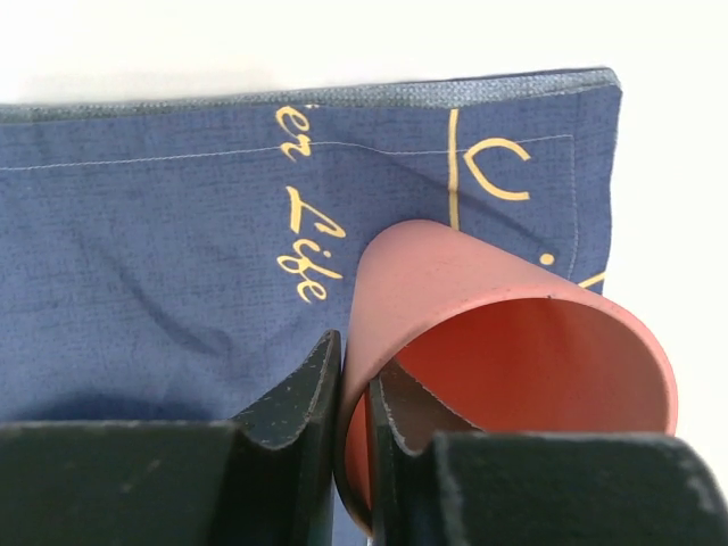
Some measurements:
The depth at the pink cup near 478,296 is 10cm.
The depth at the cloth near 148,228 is 21cm.
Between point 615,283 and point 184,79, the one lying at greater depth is point 615,283.
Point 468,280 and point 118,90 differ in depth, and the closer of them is point 468,280.
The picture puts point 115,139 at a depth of 19cm.
